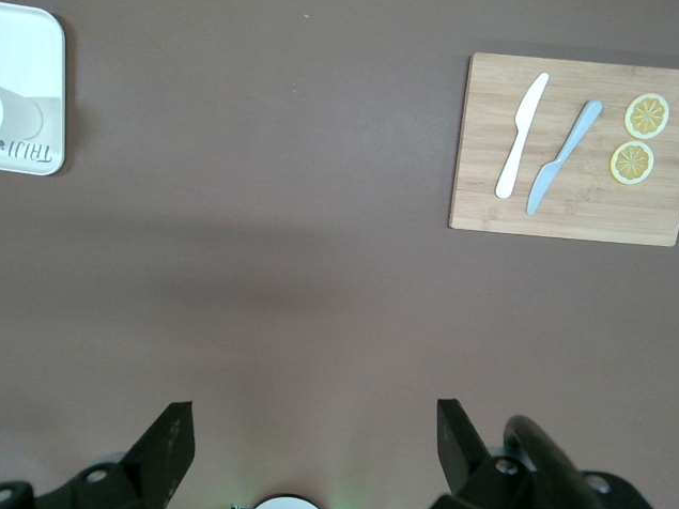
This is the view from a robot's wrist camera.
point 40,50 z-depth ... 56.2 centimeters
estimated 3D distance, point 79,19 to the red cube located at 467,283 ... not found
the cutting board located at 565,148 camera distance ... 56.5 centimeters
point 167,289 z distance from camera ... 62.9 centimeters
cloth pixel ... not visible
